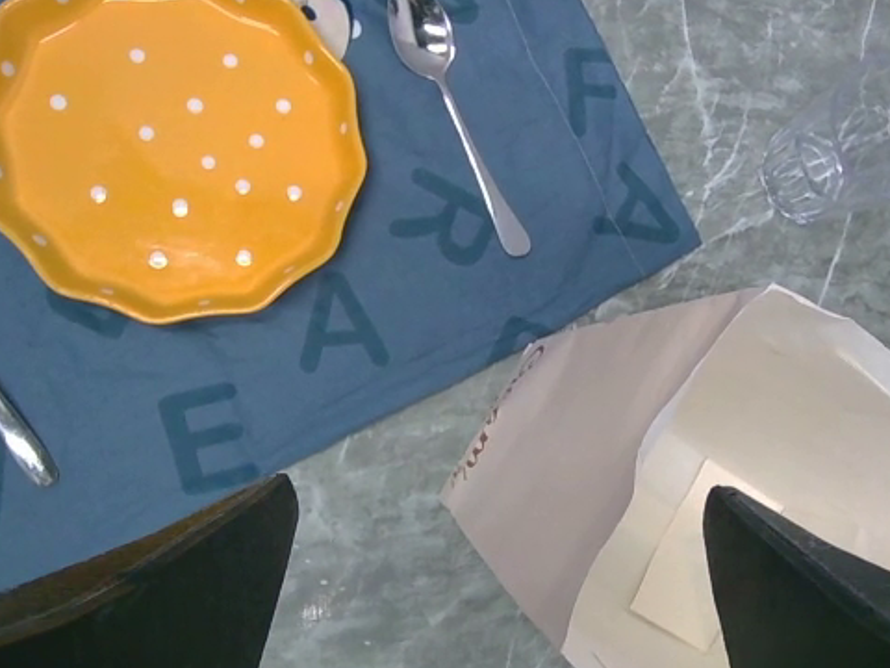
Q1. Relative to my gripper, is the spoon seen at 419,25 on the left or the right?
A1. Left.

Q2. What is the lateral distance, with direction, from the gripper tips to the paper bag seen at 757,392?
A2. Right: 6.6 cm.

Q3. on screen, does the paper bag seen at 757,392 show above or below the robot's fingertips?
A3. Above.

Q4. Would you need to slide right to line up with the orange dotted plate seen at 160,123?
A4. No.

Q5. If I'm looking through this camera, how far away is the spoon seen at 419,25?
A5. 41.7 cm.

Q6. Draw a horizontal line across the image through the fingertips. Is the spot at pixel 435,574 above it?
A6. No.

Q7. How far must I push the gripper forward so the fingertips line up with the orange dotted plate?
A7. 28.4 cm.

